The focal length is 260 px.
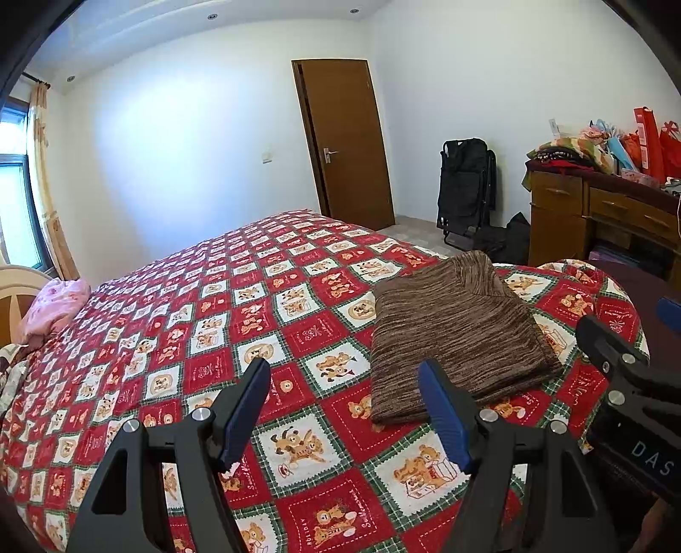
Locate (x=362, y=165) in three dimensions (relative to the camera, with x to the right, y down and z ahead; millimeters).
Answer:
(202, -1348, 2537)

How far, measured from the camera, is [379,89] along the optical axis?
2230 mm

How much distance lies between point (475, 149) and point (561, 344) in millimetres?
1910

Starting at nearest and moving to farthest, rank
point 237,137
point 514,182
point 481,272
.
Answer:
point 481,272
point 514,182
point 237,137

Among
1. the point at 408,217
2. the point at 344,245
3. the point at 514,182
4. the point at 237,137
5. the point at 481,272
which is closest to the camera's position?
the point at 481,272

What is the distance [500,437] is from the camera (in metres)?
0.06

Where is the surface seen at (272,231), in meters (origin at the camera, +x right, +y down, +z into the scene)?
(-0.308, -0.269, 1.095)

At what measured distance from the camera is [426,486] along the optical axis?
0.574ft

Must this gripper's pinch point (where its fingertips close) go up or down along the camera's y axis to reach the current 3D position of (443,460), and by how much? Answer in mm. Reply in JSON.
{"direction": "down", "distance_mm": 119}

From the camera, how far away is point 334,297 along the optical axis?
1.692ft

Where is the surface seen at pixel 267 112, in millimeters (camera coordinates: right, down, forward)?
(-724, -1723, 1980)

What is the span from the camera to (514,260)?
4.362ft

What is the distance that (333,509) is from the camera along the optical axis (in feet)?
0.59

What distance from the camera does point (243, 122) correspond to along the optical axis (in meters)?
1.93

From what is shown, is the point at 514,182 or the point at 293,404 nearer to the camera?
the point at 293,404

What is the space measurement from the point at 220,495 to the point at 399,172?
118.79 inches

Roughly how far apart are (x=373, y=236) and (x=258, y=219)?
6.024 ft

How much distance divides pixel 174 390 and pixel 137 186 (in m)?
2.35

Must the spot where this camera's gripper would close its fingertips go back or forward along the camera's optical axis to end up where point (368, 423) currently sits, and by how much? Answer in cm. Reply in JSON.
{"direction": "forward", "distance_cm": 12.6}

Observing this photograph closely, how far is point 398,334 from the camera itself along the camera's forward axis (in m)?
0.31

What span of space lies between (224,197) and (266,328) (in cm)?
212.6

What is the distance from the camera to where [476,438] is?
0.06m

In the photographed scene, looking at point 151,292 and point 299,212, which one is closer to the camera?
point 151,292

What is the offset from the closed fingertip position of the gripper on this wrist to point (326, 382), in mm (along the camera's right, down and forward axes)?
(-21, 80, 194)

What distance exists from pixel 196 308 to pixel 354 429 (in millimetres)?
511

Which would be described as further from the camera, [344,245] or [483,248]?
[483,248]

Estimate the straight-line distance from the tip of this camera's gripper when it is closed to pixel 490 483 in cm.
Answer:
9.4
